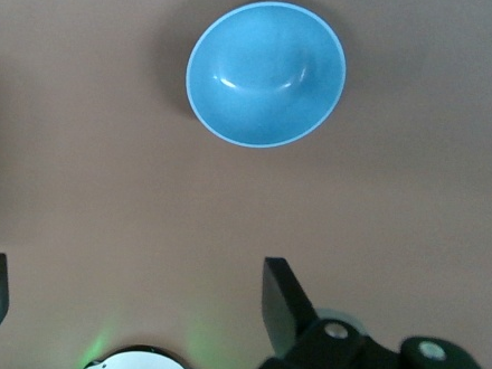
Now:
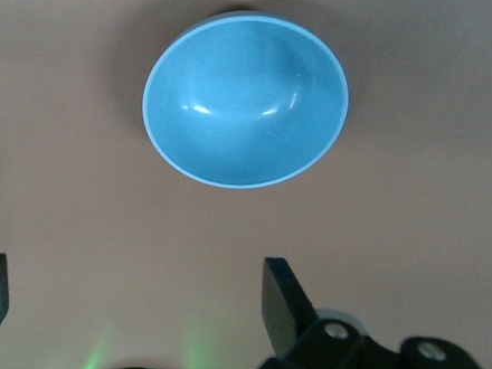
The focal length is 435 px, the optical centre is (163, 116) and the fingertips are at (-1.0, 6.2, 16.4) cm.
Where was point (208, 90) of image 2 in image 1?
[236, 66]
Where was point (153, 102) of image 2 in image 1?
[195, 69]
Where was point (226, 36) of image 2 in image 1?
[255, 19]
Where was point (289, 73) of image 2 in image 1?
[299, 54]
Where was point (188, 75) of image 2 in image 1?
[221, 52]
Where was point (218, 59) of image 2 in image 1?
[246, 40]
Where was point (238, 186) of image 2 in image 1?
[253, 145]
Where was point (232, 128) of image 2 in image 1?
[251, 99]
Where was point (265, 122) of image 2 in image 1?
[277, 95]
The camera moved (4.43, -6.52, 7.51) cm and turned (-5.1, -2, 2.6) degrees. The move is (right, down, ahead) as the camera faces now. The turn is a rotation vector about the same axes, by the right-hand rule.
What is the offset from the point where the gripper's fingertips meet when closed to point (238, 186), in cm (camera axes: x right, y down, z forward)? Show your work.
Same point in image 1: (253, 145)
Lens distortion: small
With the camera's turn undone = (253, 145) rotated by (5.1, 2, -2.6) degrees = (269, 102)
Parallax in y = 102 - 186 = -84 px
Pixels from centre = 102 - 116 = -14 px
Depth = (focal length * move down - pixels from centre * move ahead) / parallax = (435 * (-6.52) - (-14) * 7.51) / (-84) = (-2836.2 - (-105.14)) / (-84) = -2731.06 / (-84) = 32.5 cm
Right of the camera = (x - centre x) * depth / focal length = (238 - 163) * 32.5 / 435 = 5.6 cm
Down from the camera = (y - centre y) * depth / focal length = (186 - 116) * 32.5 / 435 = 5.2 cm
From the fingertips = (right, down, depth) - fingertips = (5.6, 5.2, 32.5) - (-1.0, 6.2, 16.4) = (6.6, -1.0, 16.1) cm
Between the fingers? no
